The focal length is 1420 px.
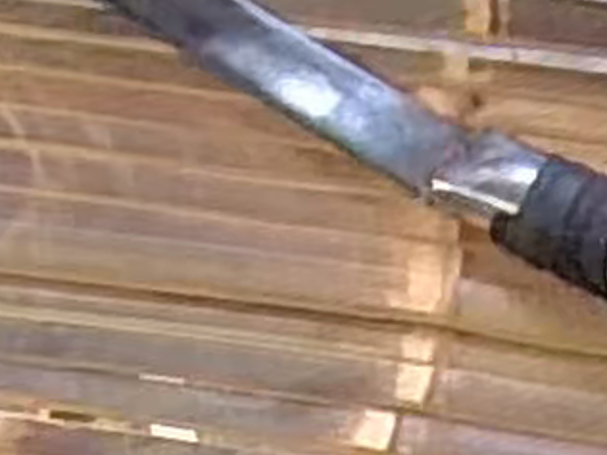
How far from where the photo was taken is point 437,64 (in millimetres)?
528

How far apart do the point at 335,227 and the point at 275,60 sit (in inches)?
2.86

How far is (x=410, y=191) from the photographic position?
0.489m

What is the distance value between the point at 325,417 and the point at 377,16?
0.552ft

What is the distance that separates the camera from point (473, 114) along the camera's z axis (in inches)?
20.27

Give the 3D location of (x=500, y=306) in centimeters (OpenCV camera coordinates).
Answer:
(6.5, 2.6, 46.4)

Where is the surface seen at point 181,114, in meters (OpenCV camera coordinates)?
(-0.044, -0.041, 0.512)

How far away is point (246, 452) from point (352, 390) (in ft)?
0.124

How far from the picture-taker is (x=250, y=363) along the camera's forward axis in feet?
1.507

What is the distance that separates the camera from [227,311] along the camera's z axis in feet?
1.538

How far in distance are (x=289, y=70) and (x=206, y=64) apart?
30 millimetres

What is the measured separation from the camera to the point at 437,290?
0.465m

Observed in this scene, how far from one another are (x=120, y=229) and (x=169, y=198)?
2.0cm

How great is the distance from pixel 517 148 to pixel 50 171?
163mm

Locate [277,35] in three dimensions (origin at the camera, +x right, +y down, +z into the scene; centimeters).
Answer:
(-1.0, -7.1, 52.2)

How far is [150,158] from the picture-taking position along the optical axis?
504 mm

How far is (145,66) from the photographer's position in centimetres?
52.6

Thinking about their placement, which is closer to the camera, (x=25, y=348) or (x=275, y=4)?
(x=25, y=348)

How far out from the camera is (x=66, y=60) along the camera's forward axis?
533 mm
